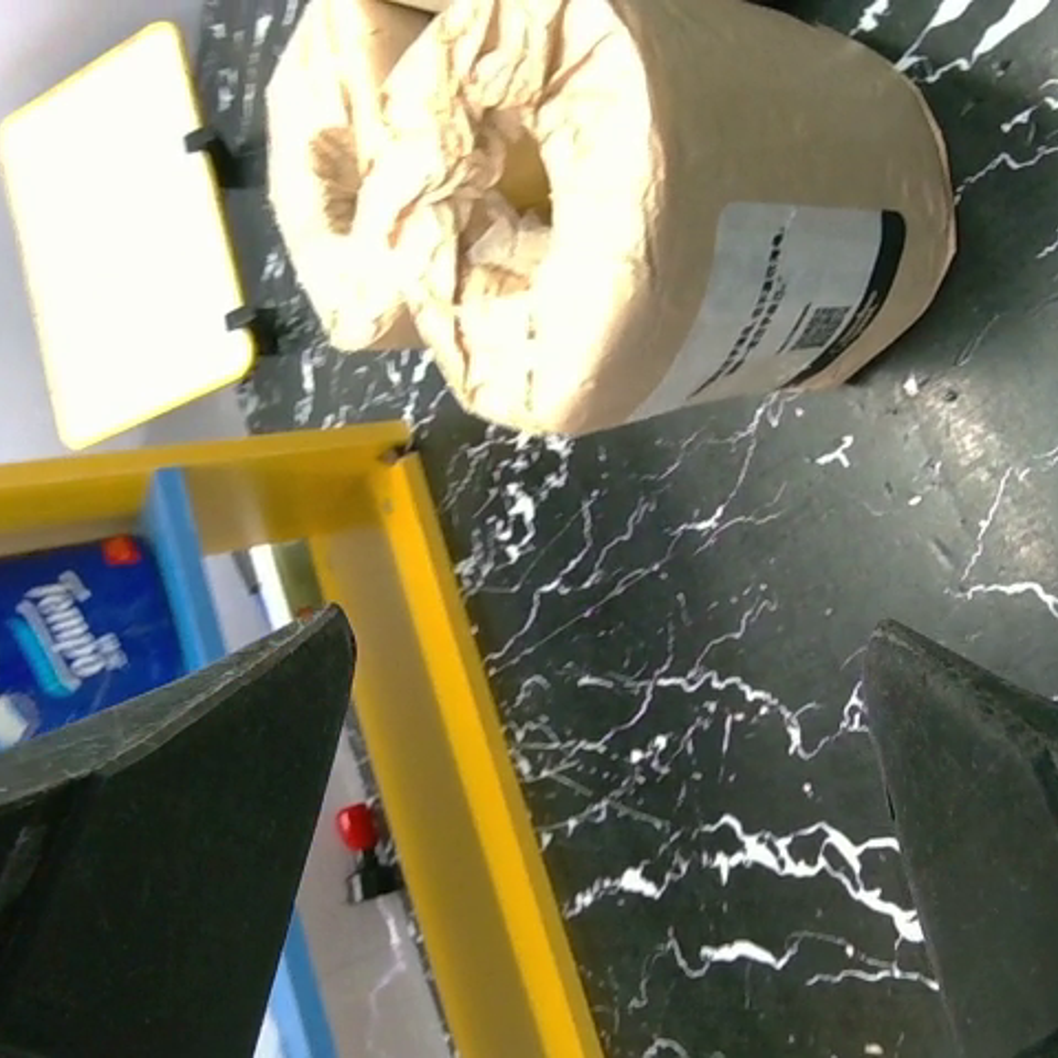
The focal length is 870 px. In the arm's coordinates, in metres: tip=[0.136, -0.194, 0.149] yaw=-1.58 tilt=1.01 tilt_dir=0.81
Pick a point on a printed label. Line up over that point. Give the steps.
Printed label: at (803, 274)
Going straight down, the gripper lands at: (1003, 520)
Offset right in the image ~ -0.025 m
Offset up in the image ~ 0.064 m
Image right, in the arm's axes = (cos(yaw), sin(yaw)) = (cos(-1.58), sin(-1.58)) = (-0.009, -1.000)
Image up, in the arm's axes = (-sin(yaw), cos(yaw)) = (1.000, -0.009)
Move = offset right * image right + offset up * image up = -0.025 * (-0.009, -1.000) + 0.064 * (1.000, -0.009) = (0.064, 0.024) m
Target = tip + move = (0.136, -0.194) + (0.064, 0.024) = (0.200, -0.170) m
Distance to move = sqrt(0.064**2 + 0.024**2) = 0.068 m
Lined up already (within 0.02 m)? 0.068 >= 0.02, so no
